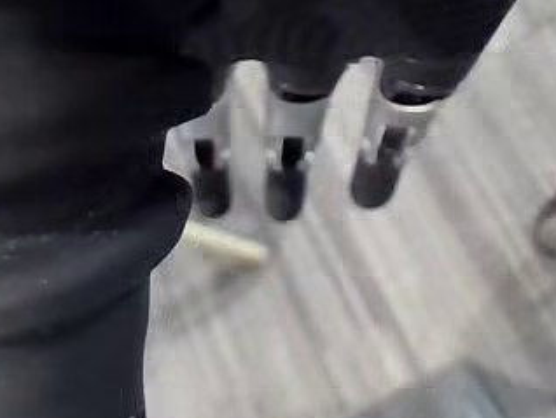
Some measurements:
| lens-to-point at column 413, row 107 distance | 0.133 metres |
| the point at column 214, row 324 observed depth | 0.755 metres |
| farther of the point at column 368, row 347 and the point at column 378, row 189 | The point at column 368, row 347 |
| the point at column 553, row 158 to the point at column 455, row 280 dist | 0.172 metres |
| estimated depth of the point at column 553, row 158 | 0.597 metres |
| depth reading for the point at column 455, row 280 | 0.633 metres |
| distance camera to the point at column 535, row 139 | 0.606 metres |
